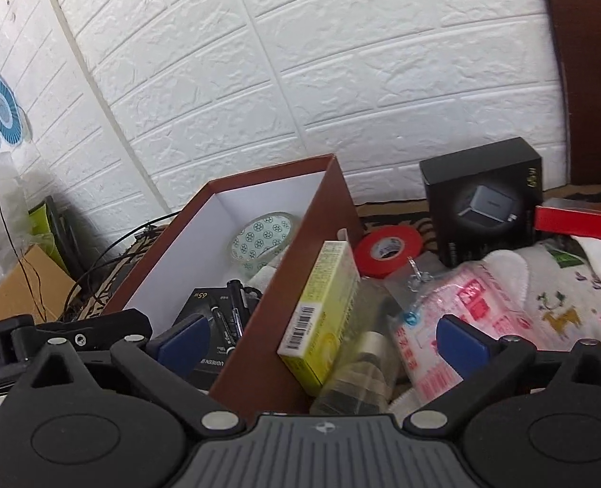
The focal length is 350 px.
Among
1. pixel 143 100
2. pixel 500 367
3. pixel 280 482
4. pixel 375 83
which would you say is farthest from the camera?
pixel 143 100

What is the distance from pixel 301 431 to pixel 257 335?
0.562 ft

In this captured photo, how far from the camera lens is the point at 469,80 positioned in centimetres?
32.1

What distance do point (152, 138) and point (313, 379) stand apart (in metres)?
0.479

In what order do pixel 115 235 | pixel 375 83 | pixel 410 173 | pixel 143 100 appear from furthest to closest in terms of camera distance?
pixel 115 235, pixel 143 100, pixel 410 173, pixel 375 83

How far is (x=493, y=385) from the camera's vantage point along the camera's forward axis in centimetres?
6.5

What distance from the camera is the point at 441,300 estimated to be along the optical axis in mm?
240

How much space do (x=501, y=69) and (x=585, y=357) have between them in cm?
34.4

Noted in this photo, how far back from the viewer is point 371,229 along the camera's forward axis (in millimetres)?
417

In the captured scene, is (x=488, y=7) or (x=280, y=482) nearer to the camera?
(x=280, y=482)

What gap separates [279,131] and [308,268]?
242 mm

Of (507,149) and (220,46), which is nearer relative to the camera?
(507,149)

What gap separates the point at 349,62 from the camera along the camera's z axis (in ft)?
1.180

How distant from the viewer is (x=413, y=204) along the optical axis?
0.422m

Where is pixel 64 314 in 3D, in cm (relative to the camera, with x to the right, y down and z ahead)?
(-51.4, 15.6, 63.7)

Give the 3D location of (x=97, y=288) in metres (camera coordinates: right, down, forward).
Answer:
(-0.388, 0.088, 0.597)

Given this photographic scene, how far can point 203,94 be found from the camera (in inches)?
17.84

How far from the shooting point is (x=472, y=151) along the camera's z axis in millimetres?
271

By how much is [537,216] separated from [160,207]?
0.623 m

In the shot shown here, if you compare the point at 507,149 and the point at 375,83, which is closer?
the point at 507,149

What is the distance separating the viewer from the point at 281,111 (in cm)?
43.3

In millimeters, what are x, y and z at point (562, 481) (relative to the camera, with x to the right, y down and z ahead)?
(38, 37, 33)

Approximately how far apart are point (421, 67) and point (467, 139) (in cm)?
10.0
